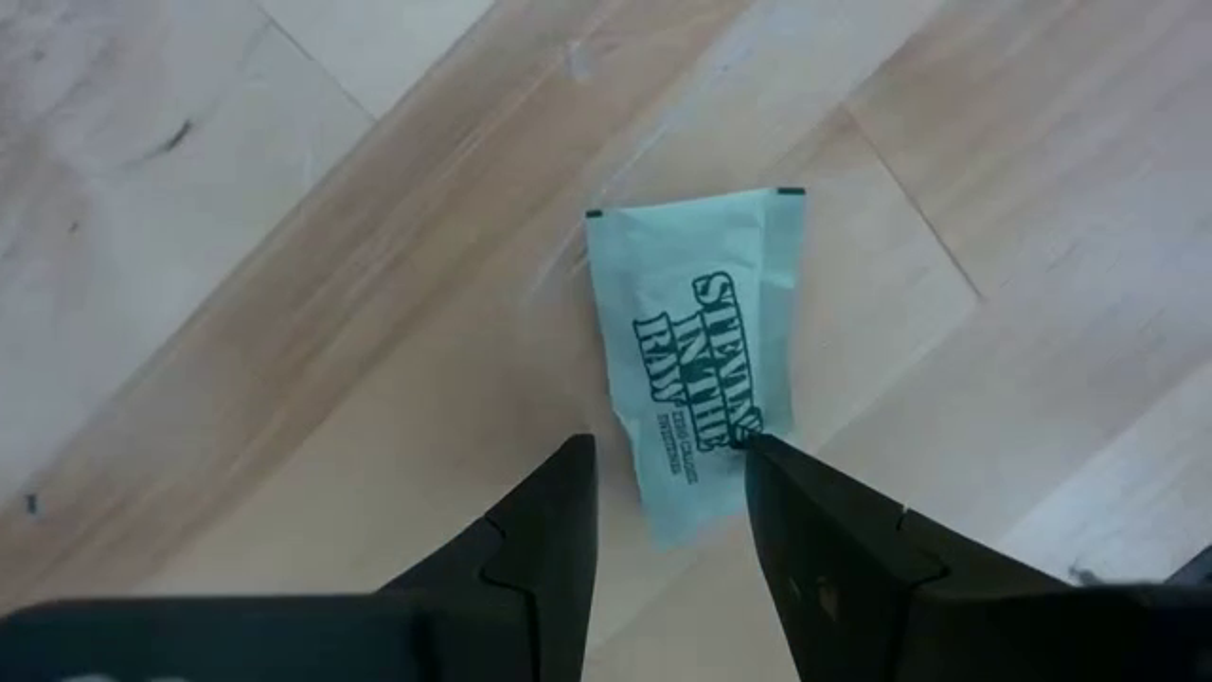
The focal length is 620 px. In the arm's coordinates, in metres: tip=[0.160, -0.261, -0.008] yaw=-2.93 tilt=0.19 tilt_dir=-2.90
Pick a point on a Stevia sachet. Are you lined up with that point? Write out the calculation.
Stevia sachet: at (695, 355)
Where the gripper would land: (667, 453)
Gap right in the image ≈ 0.004 m
Gap up in the image ≈ 0.019 m
Image right, in the arm's axes = (cos(yaw), sin(yaw)) = (cos(-2.93), sin(-2.93)) = (-0.978, -0.210)
Image up, in the arm's axes = (-sin(yaw), cos(yaw)) = (0.210, -0.978)
Move = gap right · image right + gap up · image up = 0.004 · (-0.978, -0.210) + 0.019 · (0.210, -0.978) = (0.000, -0.019) m
New position = tip + move = (0.160, -0.261) + (0.000, -0.019) = (0.160, -0.280) m
Length of the move = √(0.000² + (-0.019)²) = 0.019 m
Lined up (within 0.02 m)? 0.019 < 0.02, so yes
